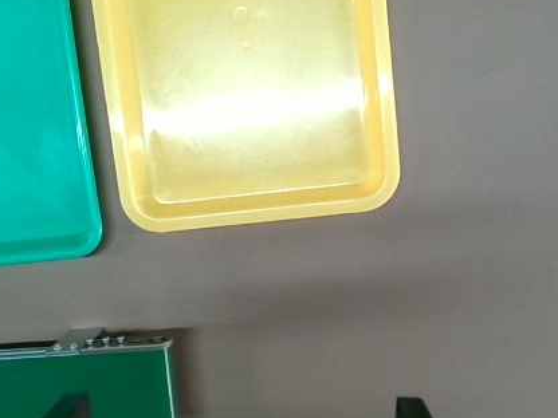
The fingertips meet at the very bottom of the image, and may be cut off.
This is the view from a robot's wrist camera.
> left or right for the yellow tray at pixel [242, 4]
Left, judging by the image.
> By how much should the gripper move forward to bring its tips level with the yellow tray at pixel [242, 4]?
14 in along the approach axis.
